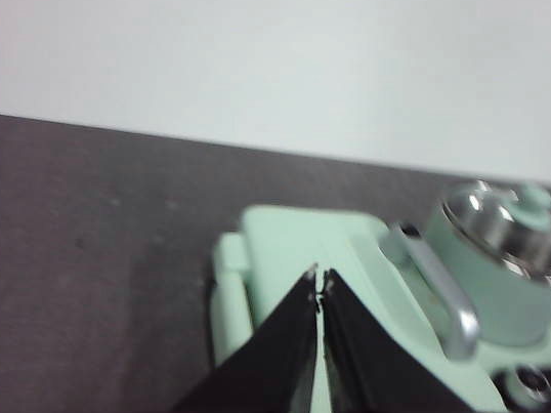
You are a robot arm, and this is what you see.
Centering the tool tip on the chrome handle near x=401, y=245 calls for a sideways translation of 74 mm to the right.
For the fingertips to be even with the chrome handle near x=401, y=245, the arm must advance 274 mm.
